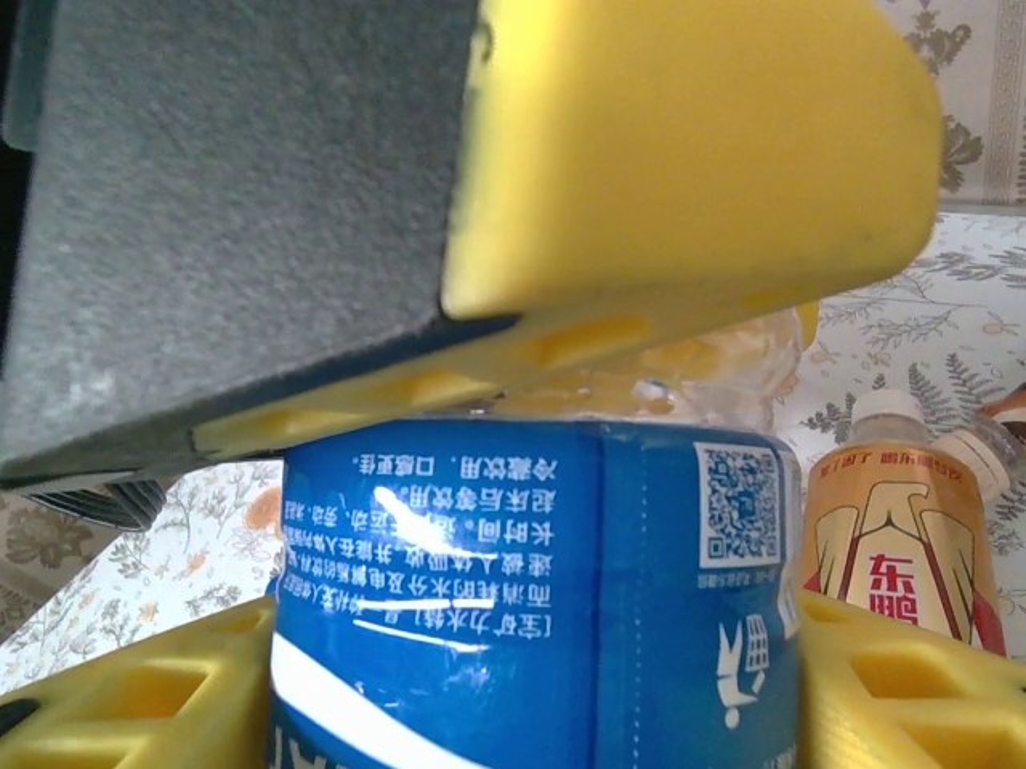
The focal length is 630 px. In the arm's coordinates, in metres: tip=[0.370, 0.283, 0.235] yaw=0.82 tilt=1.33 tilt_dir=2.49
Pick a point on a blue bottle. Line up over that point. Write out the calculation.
Blue bottle: pixel (529, 609)
Going straight down, the gripper lands at: (525, 622)
Gap right in the image ~ 0.015 m
Gap up in the image ~ -0.020 m, after correcting for the viewing angle (in raw pixels, the point is above the landing spot)
Image right, in the arm's axes = (cos(yaw), sin(yaw)) = (cos(0.82), sin(0.82)) = (0.682, 0.731)
Image up, in the arm's axes = (-sin(yaw), cos(yaw)) = (-0.731, 0.682)
Move = gap right * image right + gap up * image up = 0.015 * (0.682, 0.731) + (-0.020) * (-0.731, 0.682) = (0.025, -0.003) m
New position = tip + move = (0.370, 0.283) + (0.025, -0.003) = (0.395, 0.280) m
Distance to move = sqrt(0.025**2 + (-0.003)**2) = 0.025 m
Lined up to begin with (within 0.02 m)? 0.025 >= 0.02, so no
